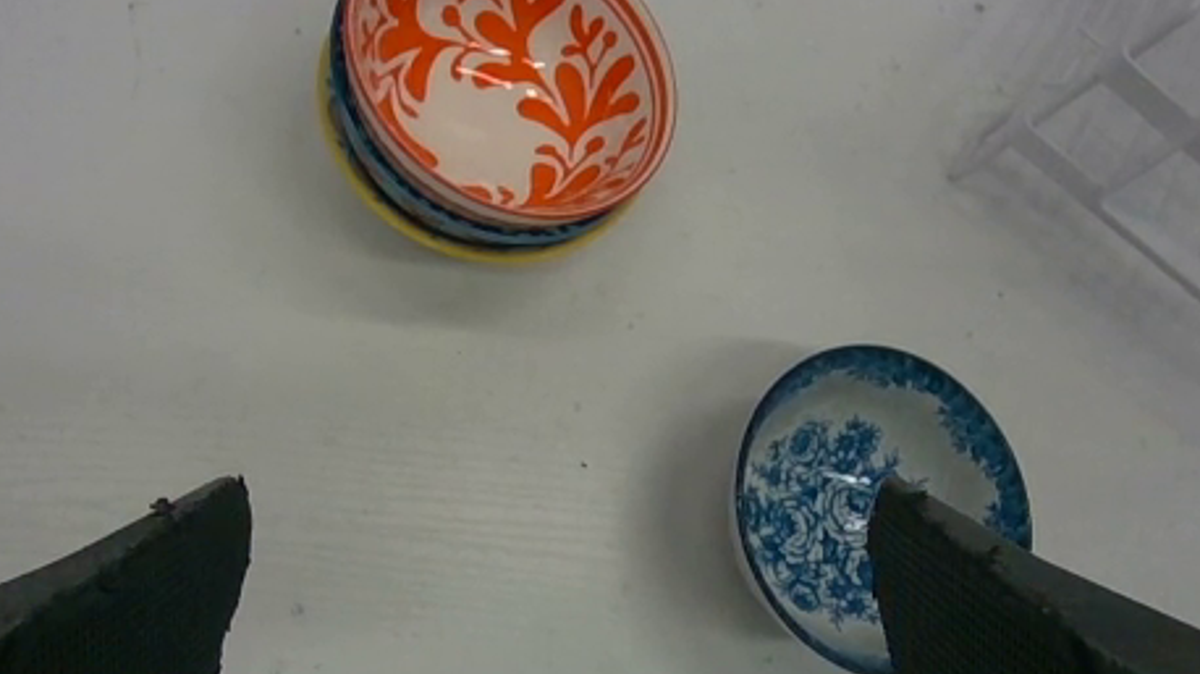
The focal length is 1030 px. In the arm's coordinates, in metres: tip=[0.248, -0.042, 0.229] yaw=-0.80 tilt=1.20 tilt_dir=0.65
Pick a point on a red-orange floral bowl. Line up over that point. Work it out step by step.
Red-orange floral bowl: pixel (509, 59)
Spot straight below the gripper: (381, 659)
Offset right in the picture: about 0.027 m
Offset up in the picture: about 0.214 m
Picture right, in the arm's axes = (cos(yaw), sin(yaw)) = (cos(-0.80), sin(-0.80)) = (0.697, -0.717)
Picture up, in the arm's axes = (-sin(yaw), cos(yaw)) = (0.717, 0.697)
Move = offset right * picture right + offset up * picture up = 0.027 * (0.697, -0.717) + 0.214 * (0.717, 0.697) = (0.172, 0.130) m
Target = tip + move = (0.248, -0.042) + (0.172, 0.130) = (0.420, 0.088) m
Distance to move = sqrt(0.172^2 + 0.130^2) = 0.216 m
Lined up already (within 0.02 m)? 0.216 >= 0.02, so no
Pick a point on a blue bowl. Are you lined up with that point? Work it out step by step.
Blue bowl: pixel (863, 413)
Spot straight below the gripper: (381, 659)
Offset right in the picture: about 0.175 m
Offset up in the picture: about 0.094 m
Picture right, in the arm's axes = (cos(yaw), sin(yaw)) = (cos(-0.80), sin(-0.80)) = (0.697, -0.717)
Picture up, in the arm's axes = (-sin(yaw), cos(yaw)) = (0.717, 0.697)
Move = offset right * picture right + offset up * picture up = 0.175 * (0.697, -0.717) + 0.094 * (0.717, 0.697) = (0.189, -0.060) m
Target = tip + move = (0.248, -0.042) + (0.189, -0.060) = (0.437, -0.102) m
Distance to move = sqrt(0.189^2 + (-0.060)^2) = 0.198 m
Lined up (within 0.02 m)? 0.198 >= 0.02, so no
